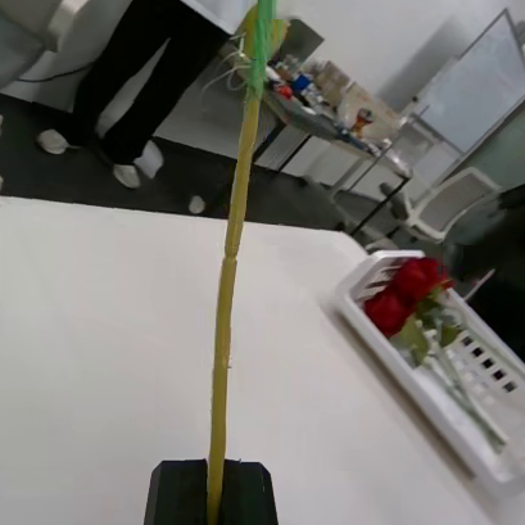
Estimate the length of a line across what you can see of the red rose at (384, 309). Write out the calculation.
True size: about 6.5 cm
Endpoints: (369, 299), (403, 322)
Apparent size = sqrt((403 - 369)^2 + (322 - 299)^2) = 41 px
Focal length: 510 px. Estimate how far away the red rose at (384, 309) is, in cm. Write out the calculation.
Distance from the camera = focal length * true size / apparent size = 510 * 6.5 / 41 = 80.9 cm
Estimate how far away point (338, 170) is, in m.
4.20
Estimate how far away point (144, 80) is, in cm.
228.4
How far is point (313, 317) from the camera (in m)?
0.77
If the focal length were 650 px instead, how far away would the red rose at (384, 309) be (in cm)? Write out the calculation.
Distance from the camera = focal length * true size / apparent size = 650 * 6.5 / 41 = 103.0 cm
